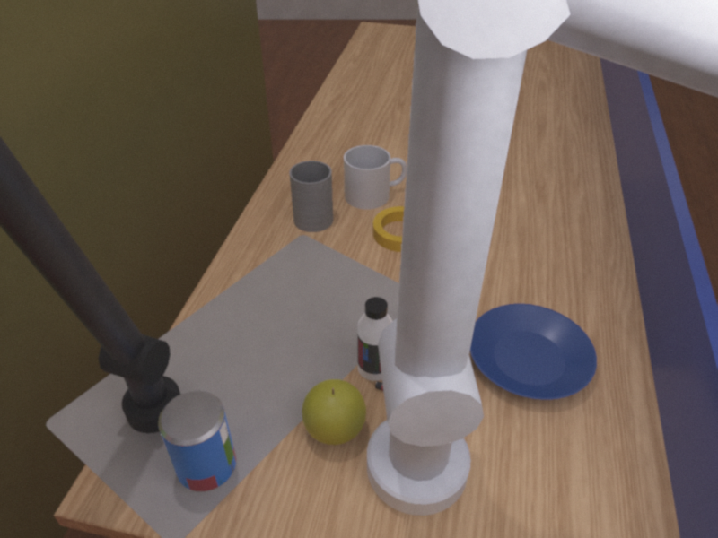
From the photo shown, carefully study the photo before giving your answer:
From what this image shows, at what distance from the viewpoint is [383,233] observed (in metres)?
1.075

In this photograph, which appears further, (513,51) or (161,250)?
(161,250)

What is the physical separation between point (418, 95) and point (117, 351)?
475mm

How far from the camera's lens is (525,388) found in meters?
0.840

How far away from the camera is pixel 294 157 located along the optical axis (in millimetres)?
1312

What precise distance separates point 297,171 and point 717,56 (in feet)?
2.714

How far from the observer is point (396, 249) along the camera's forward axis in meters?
1.072

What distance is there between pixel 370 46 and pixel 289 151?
2.037ft

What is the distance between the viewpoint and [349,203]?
3.869 ft

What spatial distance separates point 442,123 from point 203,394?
0.458 m

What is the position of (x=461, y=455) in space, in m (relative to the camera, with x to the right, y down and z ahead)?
(0.125, 0.227, 0.735)

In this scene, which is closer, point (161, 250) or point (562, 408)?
point (562, 408)

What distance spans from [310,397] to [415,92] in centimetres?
45.8

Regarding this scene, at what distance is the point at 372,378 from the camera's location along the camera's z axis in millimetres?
859

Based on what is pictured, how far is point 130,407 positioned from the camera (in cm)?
78.6

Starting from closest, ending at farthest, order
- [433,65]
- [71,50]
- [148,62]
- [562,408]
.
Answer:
[433,65] → [562,408] → [71,50] → [148,62]

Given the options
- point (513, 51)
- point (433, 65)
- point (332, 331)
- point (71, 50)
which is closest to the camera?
point (513, 51)

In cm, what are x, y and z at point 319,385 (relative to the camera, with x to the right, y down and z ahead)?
(-5.1, 14.8, 77.2)

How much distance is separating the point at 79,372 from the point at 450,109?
1186 mm

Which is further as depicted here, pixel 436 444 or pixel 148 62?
pixel 148 62

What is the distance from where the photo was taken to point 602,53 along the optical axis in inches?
14.21

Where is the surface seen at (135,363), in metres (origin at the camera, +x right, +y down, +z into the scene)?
(-0.263, 0.112, 0.715)

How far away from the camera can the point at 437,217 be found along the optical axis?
0.457 metres
